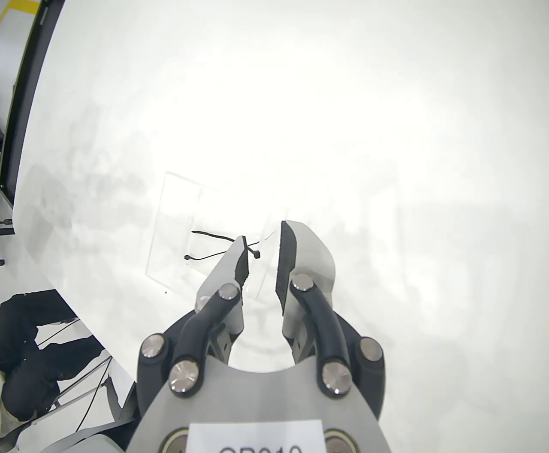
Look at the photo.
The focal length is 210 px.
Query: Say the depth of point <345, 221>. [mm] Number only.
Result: 164
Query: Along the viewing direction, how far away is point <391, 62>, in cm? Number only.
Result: 14.0
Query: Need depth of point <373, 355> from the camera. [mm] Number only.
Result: 67
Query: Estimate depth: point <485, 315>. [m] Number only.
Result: 0.136
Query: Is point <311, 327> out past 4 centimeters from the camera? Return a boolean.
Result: True
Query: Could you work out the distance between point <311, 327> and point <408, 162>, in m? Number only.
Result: 0.142
